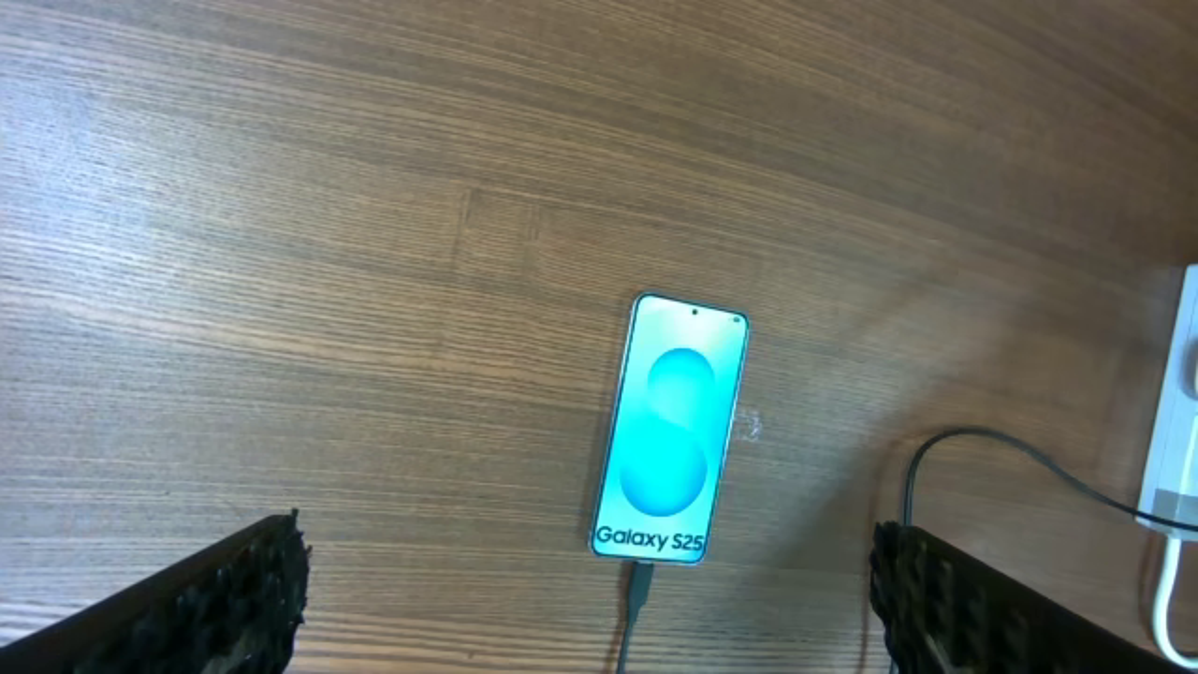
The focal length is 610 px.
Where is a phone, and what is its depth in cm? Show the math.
Pixel: (687, 337)
Endpoints: (646, 558), (693, 304)
Apparent span = √((693 - 646)² + (558 - 304)²) = 258 px
Physical span ≈ 14.5 cm
Depth = focal length × physical span / apparent span = 610 × 14.5 / 258 = 34.3 cm
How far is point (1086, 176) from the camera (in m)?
0.43
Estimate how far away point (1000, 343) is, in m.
0.42
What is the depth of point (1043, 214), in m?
0.42
